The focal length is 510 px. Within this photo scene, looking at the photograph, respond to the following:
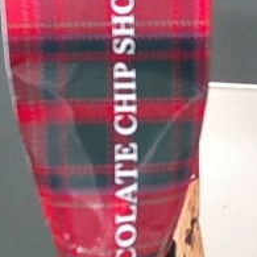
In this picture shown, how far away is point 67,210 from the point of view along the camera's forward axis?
103 millimetres

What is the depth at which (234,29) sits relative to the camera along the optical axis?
1.504 feet

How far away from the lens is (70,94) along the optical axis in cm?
9.9

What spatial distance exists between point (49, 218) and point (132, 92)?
0.03 m

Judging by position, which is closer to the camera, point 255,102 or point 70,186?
point 70,186

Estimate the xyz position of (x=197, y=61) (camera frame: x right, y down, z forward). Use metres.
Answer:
(0.014, -0.013, 0.101)

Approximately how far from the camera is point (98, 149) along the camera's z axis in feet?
0.33

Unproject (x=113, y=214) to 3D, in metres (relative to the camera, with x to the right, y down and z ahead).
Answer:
(-0.003, 0.017, 0.103)

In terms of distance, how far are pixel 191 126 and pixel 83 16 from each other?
31mm

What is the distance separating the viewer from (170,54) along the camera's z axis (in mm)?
99

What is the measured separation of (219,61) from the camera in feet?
1.54

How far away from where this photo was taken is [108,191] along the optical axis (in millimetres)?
102

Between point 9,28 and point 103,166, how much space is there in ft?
0.11

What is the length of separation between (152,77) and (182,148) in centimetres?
1.6

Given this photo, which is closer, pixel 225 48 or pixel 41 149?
pixel 41 149

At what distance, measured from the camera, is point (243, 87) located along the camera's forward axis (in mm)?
476
